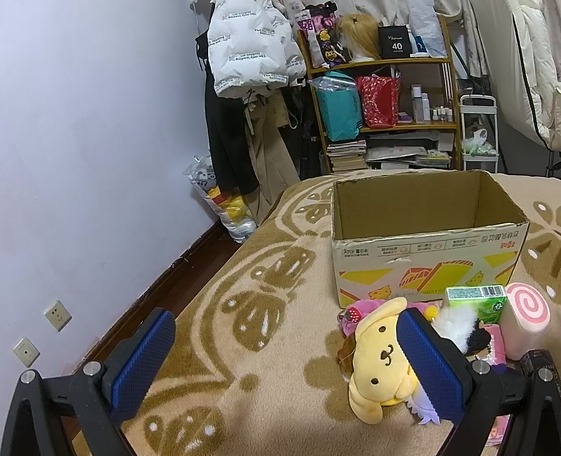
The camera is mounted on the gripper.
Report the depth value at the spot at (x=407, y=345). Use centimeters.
9.0 centimetres

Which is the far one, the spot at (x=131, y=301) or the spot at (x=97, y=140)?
the spot at (x=131, y=301)

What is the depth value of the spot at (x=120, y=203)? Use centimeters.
95.3 centimetres

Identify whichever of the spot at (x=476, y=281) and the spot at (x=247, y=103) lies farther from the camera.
the spot at (x=247, y=103)

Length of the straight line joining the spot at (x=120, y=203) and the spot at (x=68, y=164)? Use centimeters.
28.7 centimetres

